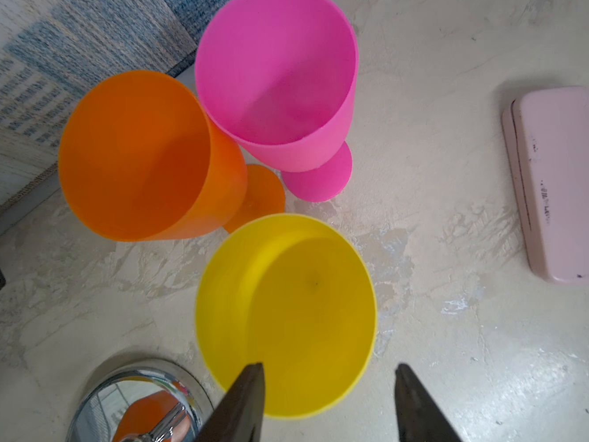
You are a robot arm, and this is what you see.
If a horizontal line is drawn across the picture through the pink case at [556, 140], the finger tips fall below it.
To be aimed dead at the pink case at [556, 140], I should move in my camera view up.
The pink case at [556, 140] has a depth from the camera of 10.5 in.
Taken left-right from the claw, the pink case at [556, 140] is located 8.1 in right.
